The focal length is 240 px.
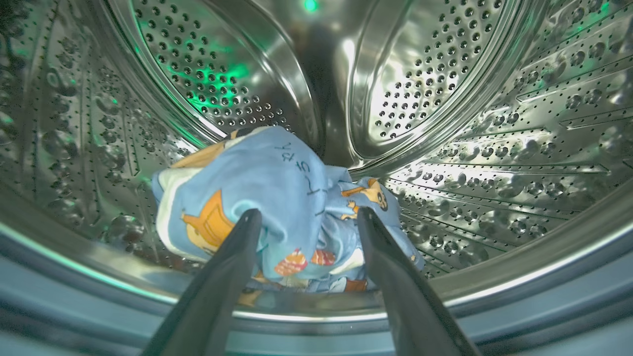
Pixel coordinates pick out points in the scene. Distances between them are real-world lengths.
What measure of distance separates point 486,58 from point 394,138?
0.492 ft

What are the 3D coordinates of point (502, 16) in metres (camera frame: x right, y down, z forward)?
(0.212, -0.178, 0.264)

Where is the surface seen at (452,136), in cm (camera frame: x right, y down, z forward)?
(18.7, -4.9, 33.2)

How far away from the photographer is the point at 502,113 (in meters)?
0.283

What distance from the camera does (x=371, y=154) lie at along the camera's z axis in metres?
0.386

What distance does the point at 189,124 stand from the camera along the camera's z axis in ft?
1.030

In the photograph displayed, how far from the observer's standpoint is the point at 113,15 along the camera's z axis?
249mm

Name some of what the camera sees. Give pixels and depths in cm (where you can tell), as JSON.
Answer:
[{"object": "clothes", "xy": [276, 188]}, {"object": "drum", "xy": [494, 149], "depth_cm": 27.7}, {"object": "rubber seal", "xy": [544, 306], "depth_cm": 11.6}]

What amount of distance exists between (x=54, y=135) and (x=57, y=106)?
1.14 inches

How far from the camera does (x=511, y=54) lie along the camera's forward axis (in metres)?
0.274

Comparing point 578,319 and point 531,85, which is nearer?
point 578,319

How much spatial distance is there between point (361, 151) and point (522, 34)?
0.769 feet

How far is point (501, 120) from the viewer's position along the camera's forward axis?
0.283 meters

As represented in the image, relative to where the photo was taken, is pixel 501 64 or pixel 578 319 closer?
pixel 578 319

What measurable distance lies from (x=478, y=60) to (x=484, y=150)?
0.113 m

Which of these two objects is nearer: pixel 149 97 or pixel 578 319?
pixel 578 319

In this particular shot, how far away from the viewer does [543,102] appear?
24.5cm

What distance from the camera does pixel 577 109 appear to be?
0.216m
